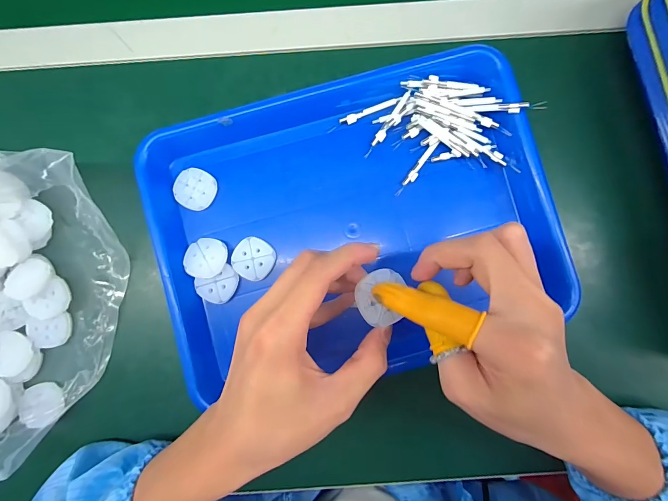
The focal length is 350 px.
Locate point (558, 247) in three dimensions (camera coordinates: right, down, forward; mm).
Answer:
(186, -3, 287)

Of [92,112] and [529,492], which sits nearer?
[92,112]

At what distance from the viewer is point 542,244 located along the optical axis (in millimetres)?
292

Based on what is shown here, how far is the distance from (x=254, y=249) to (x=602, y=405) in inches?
10.71

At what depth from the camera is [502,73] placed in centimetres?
29.4

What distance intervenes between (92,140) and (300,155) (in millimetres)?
192

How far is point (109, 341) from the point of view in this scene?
31.0 cm

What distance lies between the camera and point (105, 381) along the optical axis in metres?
0.311

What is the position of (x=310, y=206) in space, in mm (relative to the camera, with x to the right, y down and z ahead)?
(-21, -40, 314)

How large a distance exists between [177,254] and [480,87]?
0.301 meters

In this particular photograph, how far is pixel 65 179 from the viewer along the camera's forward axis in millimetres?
254

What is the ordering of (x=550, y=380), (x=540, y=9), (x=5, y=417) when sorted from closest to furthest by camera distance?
(x=550, y=380)
(x=5, y=417)
(x=540, y=9)

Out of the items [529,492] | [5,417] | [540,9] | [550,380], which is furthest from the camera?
[529,492]

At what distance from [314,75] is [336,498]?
45.3 centimetres

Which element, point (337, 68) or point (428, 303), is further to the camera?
point (337, 68)

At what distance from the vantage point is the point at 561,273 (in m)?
0.286

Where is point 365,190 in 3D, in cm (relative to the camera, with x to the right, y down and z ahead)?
(2.8, -5.4, 31.0)

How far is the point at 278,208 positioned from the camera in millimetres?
315

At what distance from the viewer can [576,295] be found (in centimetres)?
28.4

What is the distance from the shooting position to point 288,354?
189 millimetres

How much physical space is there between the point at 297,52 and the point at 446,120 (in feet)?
0.485

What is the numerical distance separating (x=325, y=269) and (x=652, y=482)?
251 millimetres

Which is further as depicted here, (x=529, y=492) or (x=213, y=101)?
(x=529, y=492)
